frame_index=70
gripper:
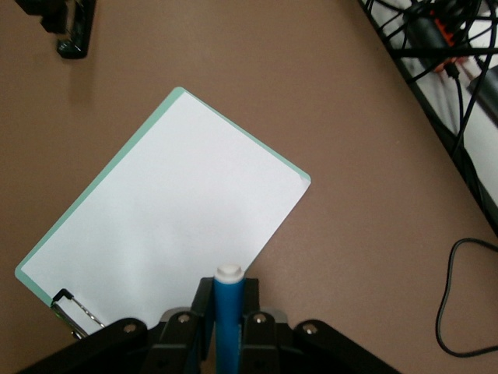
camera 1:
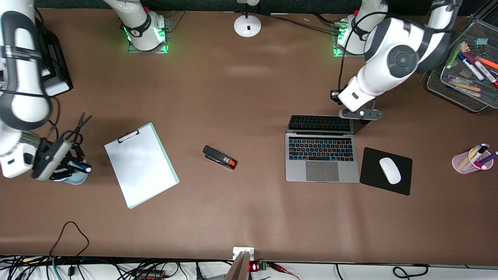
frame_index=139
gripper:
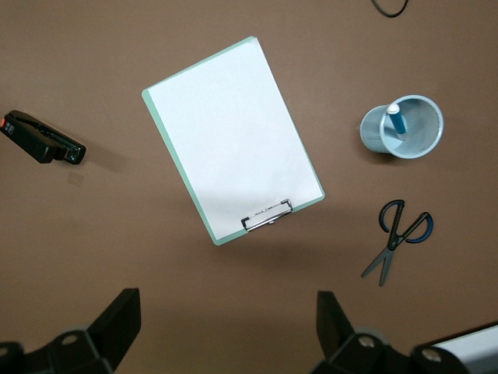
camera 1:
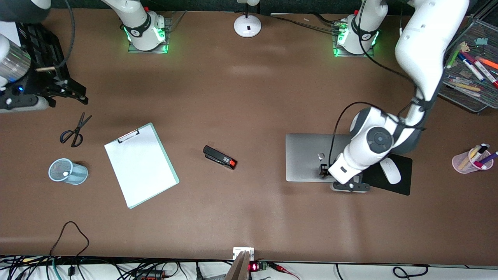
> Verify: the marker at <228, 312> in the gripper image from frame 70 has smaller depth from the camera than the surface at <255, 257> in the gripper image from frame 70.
yes
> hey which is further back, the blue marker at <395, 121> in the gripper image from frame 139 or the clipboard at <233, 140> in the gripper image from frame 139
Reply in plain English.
Checking the blue marker at <395, 121> in the gripper image from frame 139 against the clipboard at <233, 140> in the gripper image from frame 139, the farther from the camera turns out to be the clipboard.
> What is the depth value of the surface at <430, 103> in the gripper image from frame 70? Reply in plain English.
The surface at <430, 103> in the gripper image from frame 70 sits 404 mm from the camera.
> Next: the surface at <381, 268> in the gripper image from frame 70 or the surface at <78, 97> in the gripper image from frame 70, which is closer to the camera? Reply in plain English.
Of the surface at <381, 268> in the gripper image from frame 70 and the surface at <78, 97> in the gripper image from frame 70, the camera is closer to the surface at <381, 268> in the gripper image from frame 70.
